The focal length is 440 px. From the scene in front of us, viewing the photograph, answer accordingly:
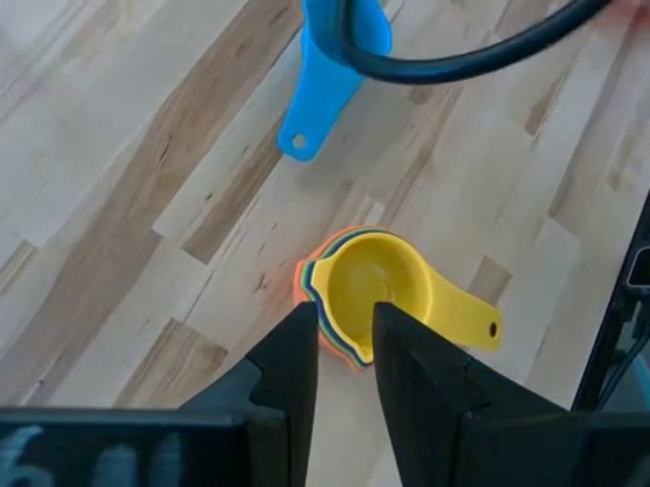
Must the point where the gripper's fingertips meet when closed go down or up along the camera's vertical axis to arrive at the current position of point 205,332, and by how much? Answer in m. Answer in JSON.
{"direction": "down", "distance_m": 0.038}

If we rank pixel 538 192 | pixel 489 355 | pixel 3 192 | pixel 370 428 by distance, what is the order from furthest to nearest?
pixel 538 192 → pixel 489 355 → pixel 370 428 → pixel 3 192

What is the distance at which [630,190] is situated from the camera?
0.436 meters

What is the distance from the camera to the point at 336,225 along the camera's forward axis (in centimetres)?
32.8

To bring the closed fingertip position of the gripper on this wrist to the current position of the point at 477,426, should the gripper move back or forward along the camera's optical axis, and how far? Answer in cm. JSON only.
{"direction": "back", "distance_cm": 5.5}

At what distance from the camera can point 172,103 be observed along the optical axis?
30.2 centimetres

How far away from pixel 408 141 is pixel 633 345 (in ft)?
0.861

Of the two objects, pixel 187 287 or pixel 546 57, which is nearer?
pixel 187 287

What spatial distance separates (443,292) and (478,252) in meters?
0.109

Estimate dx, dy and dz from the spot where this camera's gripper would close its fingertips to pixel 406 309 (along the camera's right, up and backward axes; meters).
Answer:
(0.045, -0.022, -0.171)

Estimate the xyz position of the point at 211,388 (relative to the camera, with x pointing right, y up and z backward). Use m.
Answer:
(-0.016, -0.021, -0.062)

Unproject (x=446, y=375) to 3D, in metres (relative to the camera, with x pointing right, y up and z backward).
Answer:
(0.019, -0.021, -0.069)

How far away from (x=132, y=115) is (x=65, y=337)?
0.150 metres

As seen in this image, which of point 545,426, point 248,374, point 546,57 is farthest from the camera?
point 546,57

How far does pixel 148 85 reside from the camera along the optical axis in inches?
11.74

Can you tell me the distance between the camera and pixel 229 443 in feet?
0.116

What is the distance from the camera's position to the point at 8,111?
0.267 metres

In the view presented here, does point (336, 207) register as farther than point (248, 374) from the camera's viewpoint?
Yes

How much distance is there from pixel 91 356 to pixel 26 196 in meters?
0.107

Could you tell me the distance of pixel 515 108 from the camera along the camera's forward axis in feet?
1.326

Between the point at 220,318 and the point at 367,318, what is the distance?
0.320ft

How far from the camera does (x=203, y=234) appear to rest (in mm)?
295

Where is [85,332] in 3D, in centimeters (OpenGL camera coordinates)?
(-14.7, -5.4, -26.2)

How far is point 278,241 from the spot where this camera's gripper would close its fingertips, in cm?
20.7

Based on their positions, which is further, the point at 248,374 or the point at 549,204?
the point at 549,204

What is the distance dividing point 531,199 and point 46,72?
0.389 m

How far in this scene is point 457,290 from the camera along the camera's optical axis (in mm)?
281
